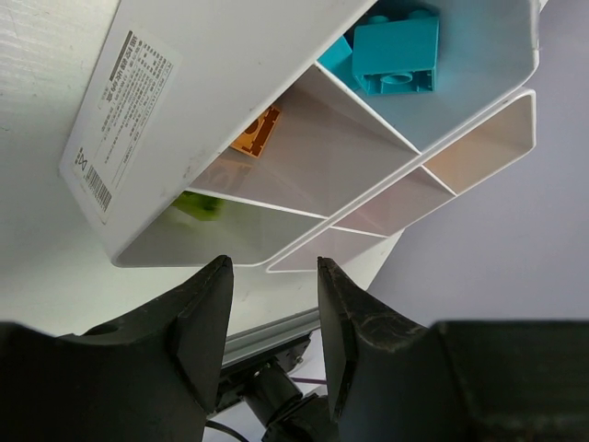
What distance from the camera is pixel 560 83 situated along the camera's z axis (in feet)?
1.611

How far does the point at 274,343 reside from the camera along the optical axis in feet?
1.533

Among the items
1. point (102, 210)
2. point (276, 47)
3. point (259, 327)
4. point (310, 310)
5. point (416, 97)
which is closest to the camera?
point (276, 47)

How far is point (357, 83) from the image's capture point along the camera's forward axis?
154mm

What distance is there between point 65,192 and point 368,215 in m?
0.199

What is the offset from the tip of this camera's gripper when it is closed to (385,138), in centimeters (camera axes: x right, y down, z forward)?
(5.1, -5.7, 2.0)

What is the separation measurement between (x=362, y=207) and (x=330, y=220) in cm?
9.9

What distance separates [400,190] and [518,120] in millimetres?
93

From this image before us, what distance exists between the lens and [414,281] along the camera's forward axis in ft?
2.077

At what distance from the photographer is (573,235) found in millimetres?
493

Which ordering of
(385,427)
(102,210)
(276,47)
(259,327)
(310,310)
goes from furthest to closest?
1. (310,310)
2. (259,327)
3. (102,210)
4. (276,47)
5. (385,427)

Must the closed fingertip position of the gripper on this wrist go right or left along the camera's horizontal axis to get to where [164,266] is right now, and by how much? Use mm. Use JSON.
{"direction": "left", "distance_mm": 49}

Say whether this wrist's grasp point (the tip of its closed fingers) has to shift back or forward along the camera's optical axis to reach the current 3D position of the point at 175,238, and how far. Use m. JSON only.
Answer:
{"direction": "forward", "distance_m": 0.033}

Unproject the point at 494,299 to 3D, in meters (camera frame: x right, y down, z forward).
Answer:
(0.322, 0.117, 0.557)

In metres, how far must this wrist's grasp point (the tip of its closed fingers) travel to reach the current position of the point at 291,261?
0.104

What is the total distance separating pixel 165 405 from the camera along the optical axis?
0.069 meters

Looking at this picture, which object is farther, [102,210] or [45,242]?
[45,242]

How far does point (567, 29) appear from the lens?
0.485 m

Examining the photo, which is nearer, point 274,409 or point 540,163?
point 274,409

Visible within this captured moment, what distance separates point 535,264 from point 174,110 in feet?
1.889

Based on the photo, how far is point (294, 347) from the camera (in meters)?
0.517

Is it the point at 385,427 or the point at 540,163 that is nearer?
the point at 385,427

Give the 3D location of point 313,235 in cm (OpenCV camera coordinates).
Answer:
(1.4, 0.6, 19.6)

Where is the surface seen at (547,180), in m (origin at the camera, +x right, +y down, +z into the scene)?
(0.369, -0.062, 0.507)

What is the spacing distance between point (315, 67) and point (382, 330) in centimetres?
6.7

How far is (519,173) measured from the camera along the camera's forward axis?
527 mm

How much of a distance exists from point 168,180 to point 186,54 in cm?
4.2
